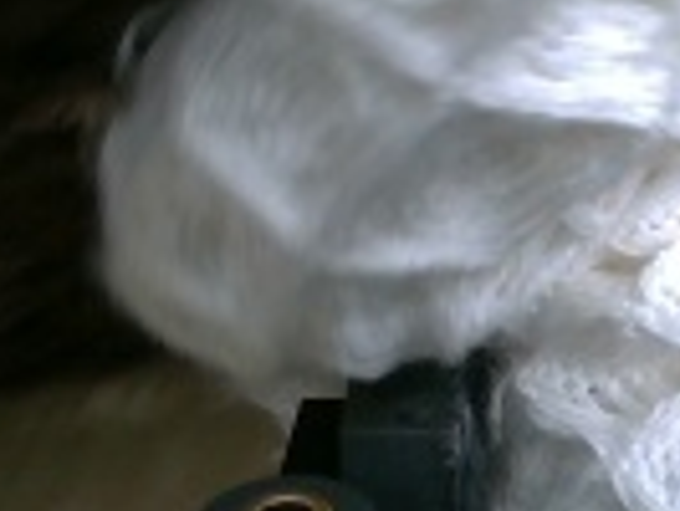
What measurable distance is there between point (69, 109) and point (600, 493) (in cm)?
5.0

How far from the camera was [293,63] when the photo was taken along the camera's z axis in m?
0.073

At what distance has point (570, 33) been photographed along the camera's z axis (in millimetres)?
68

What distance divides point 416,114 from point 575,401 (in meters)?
0.022

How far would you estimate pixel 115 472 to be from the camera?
0.148m

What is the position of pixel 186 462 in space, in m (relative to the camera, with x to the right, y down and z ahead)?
(-0.020, 0.027, 0.150)

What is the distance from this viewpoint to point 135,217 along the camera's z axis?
0.085 metres

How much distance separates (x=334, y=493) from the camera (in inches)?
2.80

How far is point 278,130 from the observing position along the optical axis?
0.075m

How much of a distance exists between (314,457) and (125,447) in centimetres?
7.2

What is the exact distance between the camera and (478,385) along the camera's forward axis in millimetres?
80

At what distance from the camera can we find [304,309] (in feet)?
0.267

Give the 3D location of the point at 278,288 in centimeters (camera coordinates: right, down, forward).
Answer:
(-0.4, 0.2, 8.1)

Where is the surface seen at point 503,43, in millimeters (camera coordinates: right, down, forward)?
(10, -13, 68)

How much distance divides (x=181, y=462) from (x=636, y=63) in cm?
9.8

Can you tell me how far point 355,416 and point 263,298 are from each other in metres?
0.012

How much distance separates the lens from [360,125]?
7.3cm

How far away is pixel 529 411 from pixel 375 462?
1.1 centimetres
